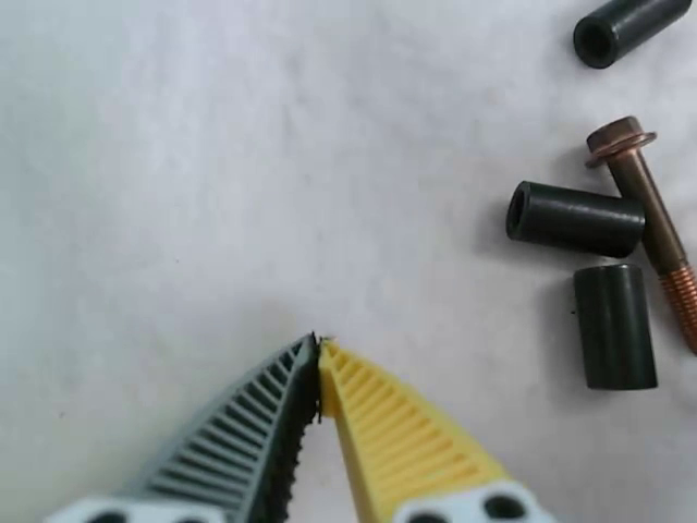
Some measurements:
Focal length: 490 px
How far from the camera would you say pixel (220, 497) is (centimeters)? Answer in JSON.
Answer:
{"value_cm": 8}
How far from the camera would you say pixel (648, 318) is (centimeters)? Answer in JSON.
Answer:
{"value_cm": 14}
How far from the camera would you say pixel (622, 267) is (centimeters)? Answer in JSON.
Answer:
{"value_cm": 14}
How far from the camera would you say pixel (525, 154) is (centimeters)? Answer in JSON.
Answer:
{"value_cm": 16}
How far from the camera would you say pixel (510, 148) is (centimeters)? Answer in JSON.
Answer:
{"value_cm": 16}
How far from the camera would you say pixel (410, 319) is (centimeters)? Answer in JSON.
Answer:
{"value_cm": 15}
